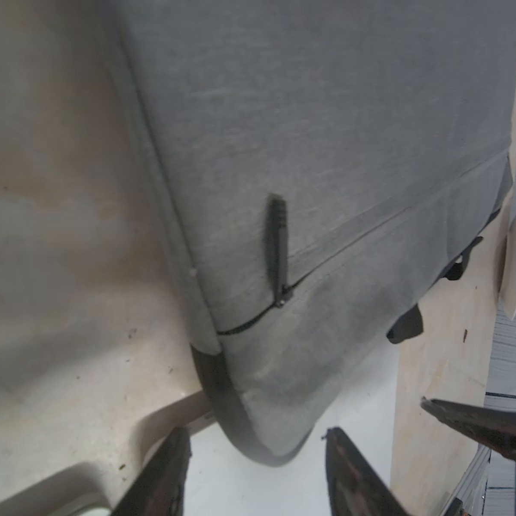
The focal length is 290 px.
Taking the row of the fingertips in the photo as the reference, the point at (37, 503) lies below it.
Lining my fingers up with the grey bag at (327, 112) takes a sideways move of 2.9 cm right.
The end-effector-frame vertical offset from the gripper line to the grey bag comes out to 8.7 cm up.
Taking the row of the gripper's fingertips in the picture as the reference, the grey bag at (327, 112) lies above it.
